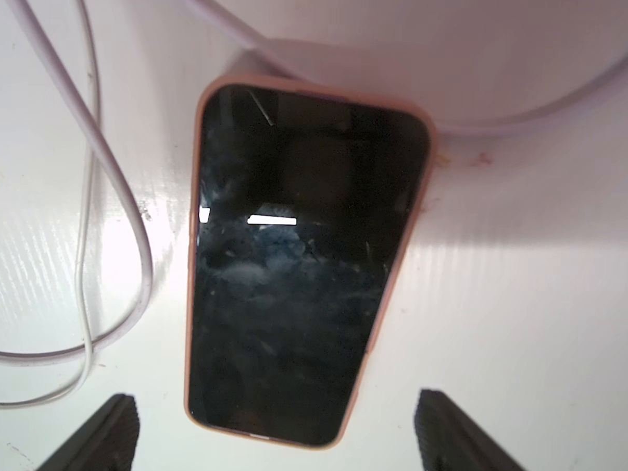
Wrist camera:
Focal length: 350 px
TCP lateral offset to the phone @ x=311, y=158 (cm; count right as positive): +1.1
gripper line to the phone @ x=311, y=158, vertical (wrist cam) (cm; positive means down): -5.3
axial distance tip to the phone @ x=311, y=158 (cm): 4.5
